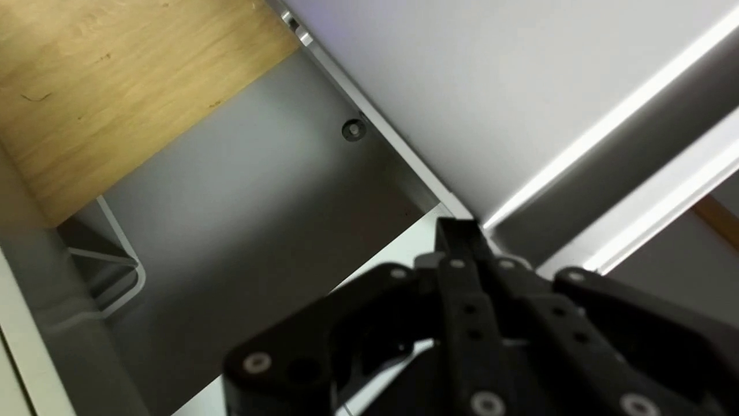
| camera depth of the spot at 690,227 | 104.1 cm |
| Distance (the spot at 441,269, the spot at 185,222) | 107.8 cm |
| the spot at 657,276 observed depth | 103.5 cm |
